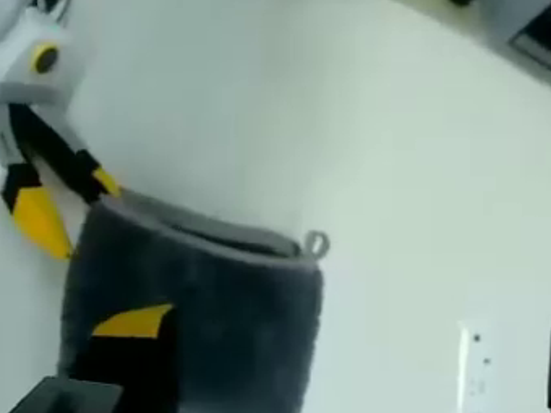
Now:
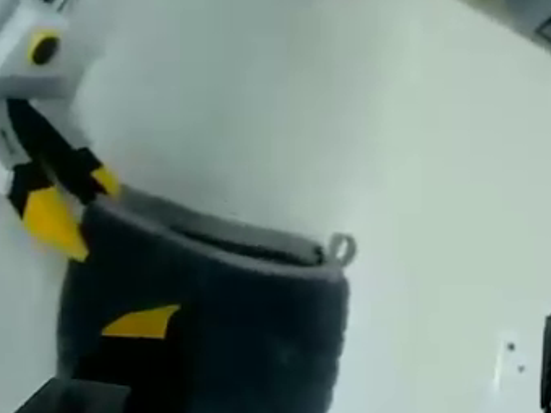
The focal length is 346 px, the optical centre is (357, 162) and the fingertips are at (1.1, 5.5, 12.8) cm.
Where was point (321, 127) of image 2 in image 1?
[297, 133]
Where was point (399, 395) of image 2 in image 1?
[372, 381]
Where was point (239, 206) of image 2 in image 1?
[220, 204]
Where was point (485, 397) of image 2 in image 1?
[454, 387]
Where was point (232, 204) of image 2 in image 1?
[214, 202]
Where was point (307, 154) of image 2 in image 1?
[283, 158]
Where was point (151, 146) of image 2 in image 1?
[142, 149]
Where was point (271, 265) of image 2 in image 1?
[253, 256]
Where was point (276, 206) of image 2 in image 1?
[254, 204]
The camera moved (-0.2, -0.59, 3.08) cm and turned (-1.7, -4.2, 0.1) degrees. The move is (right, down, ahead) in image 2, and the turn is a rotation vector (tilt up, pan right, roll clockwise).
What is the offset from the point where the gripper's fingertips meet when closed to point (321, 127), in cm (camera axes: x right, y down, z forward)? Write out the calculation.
In image 1: (297, 133)
Lens distortion: small
With the camera's turn undone = (297, 133) rotated by (1.7, 4.2, -0.1) degrees = (323, 123)
Parallax in y = 123 - 127 = -4 px, too small to triangulate
Estimated depth ≈ 31.6 cm
Right of the camera = (x - centre x) × depth / focal length = (321 - 357) × 31.6 / 346 = -3.3 cm
Down from the camera = (y - centre y) × depth / focal length = (127 - 162) × 31.6 / 346 = -3.2 cm
Offset = (right, down, depth) - fingertips = (-3.3, -3.2, 31.6) - (1.1, 5.5, 12.8) = (-4.4, -8.7, 18.8) cm
Between the fingers? no
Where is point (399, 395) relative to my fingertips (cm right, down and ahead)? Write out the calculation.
In image 1: (372, 381)
Lens distortion: too large to triangulate
Estimated depth ≈ 24.9 cm
Right of the camera ≈ 3.7 cm
Down from the camera ≈ 20.4 cm
Offset = (right, down, depth) - fingertips = (3.7, 20.4, 24.9) - (1.1, 5.5, 12.8) = (2.6, 14.9, 12.1) cm
Between the fingers? no
